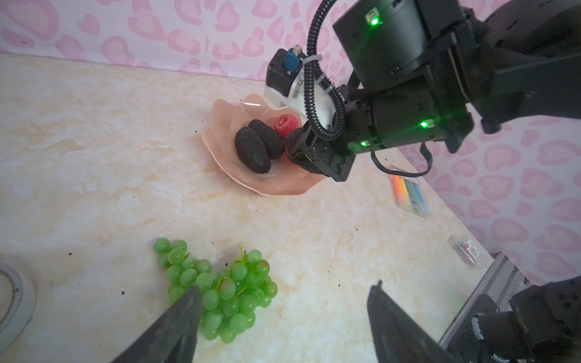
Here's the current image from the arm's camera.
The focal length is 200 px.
The grapes at (223, 289): how far in front of the fingers, along the direction the hand points?
1. 4.3 centimeters 2. 8.6 centimeters 3. 17.1 centimeters 4. 2.2 centimeters
2
What's the left-right separation from the fingertips to the grapes at (223, 289)?
1. right 6.3 centimeters 2. left 6.3 centimeters
2
